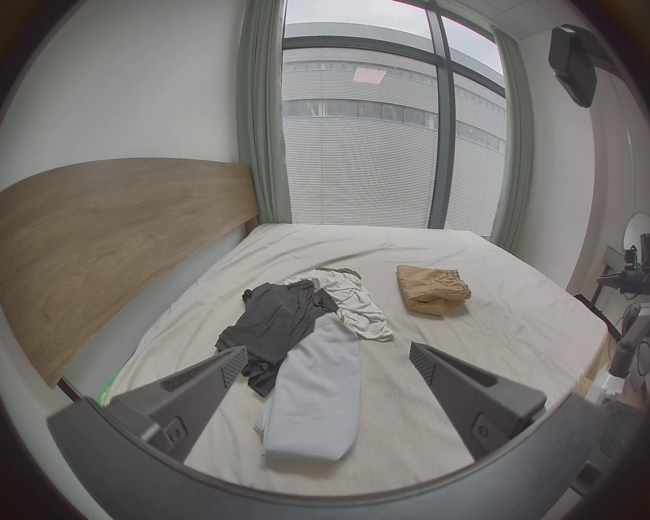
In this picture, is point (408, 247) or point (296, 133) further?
point (296, 133)

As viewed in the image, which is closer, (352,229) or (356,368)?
(356,368)

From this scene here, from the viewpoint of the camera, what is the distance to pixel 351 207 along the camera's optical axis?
1467 mm

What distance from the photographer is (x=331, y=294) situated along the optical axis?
50.4 centimetres

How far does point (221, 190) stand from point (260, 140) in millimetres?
551

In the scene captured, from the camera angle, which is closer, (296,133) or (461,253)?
(461,253)

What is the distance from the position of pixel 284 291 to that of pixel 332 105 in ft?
4.92

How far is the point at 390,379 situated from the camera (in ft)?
1.01

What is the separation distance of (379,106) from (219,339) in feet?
5.90

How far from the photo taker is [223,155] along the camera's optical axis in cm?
91.8

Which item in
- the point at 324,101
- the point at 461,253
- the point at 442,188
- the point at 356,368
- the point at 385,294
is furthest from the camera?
the point at 442,188

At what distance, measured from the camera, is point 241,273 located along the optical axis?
0.67 metres

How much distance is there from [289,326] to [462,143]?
74.67 inches

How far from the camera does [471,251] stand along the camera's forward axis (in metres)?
0.93

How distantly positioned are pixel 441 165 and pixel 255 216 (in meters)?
1.68

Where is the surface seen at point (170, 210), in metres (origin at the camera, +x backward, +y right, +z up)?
(-0.494, -0.567, 0.180)

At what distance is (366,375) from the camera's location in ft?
1.05

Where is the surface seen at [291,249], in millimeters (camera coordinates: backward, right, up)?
(-894, -173, 56)

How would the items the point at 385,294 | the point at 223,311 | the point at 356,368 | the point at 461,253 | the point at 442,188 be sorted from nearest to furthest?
1. the point at 356,368
2. the point at 223,311
3. the point at 385,294
4. the point at 461,253
5. the point at 442,188

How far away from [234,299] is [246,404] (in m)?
0.34

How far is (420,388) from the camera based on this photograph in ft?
0.91

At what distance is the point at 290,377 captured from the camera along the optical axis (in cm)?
28.4

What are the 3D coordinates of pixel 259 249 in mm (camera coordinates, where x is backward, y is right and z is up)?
(-886, -343, 55)
